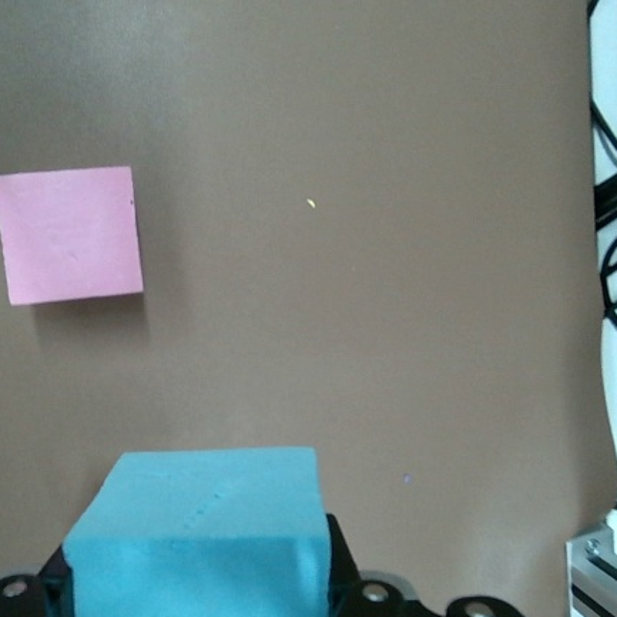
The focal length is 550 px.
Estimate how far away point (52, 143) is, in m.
0.304
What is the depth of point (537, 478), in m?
0.402
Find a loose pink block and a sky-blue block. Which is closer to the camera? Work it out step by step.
Loose pink block: at (69, 234), depth ≈ 25.7 cm
Sky-blue block: at (198, 549), depth ≈ 11.8 cm
Depths: 11.8 < 25.7
Closer: sky-blue block
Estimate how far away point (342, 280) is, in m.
0.348
